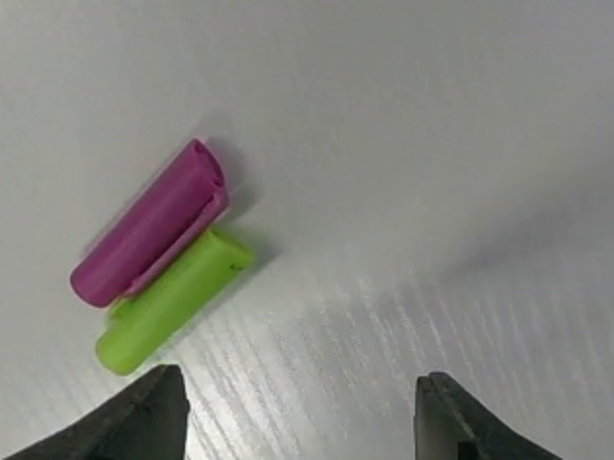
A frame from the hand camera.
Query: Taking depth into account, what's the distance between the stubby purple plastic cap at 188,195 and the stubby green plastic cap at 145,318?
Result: 0.029 m
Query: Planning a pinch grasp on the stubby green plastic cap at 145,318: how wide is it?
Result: 0.011 m
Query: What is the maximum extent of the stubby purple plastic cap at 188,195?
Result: 0.041 m
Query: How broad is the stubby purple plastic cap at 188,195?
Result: 0.014 m
